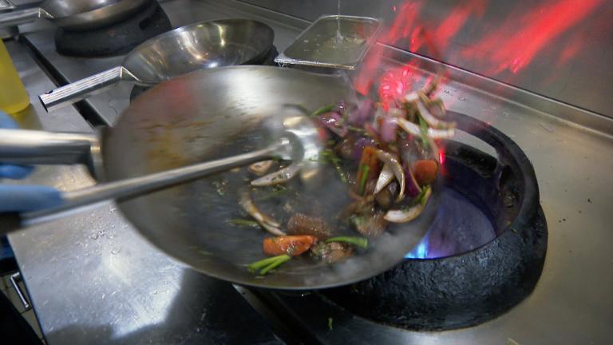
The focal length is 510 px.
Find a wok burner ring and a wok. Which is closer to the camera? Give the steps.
Wok burner ring: pixel (477, 267), depth ≈ 54.4 cm
Wok: pixel (175, 57), depth ≈ 110.1 cm
Depths: 54.4 < 110.1
Answer: wok burner ring
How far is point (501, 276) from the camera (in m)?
0.556
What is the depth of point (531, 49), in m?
0.859
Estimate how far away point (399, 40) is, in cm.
107.1
